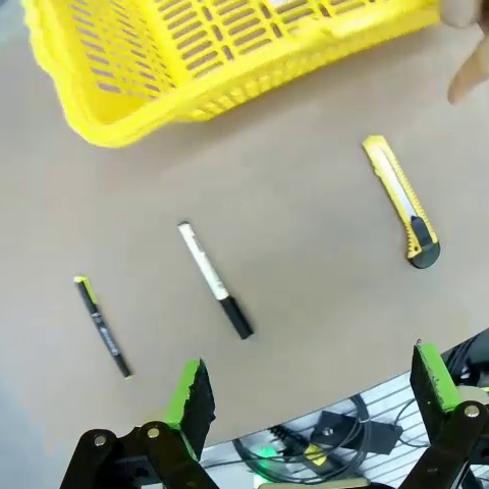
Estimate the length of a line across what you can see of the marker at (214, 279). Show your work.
True size: about 13.6 cm
Edges: (180, 223), (249, 337)
Apparent size = sqrt((249 - 180)^2 + (337 - 223)^2) = 133 px
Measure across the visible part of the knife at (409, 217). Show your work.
True size: about 14.2 cm
Edges: (377, 136), (429, 266)
Apparent size = sqrt((429 - 377)^2 + (266 - 136)^2) = 140 px
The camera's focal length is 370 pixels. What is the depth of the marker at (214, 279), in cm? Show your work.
Depth = focal length * true size / apparent size = 370 * 13.6 / 133 = 37.8 cm
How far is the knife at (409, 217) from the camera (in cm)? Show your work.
Depth = focal length * true size / apparent size = 370 * 14.2 / 140 = 37.5 cm
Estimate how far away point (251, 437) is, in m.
0.56
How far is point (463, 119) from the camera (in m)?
0.35
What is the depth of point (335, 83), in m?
0.34
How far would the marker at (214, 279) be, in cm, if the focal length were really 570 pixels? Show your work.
Depth = focal length * true size / apparent size = 570 * 13.6 / 133 = 58.3 cm
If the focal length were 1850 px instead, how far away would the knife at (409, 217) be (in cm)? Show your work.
Depth = focal length * true size / apparent size = 1850 * 14.2 / 140 = 187.6 cm
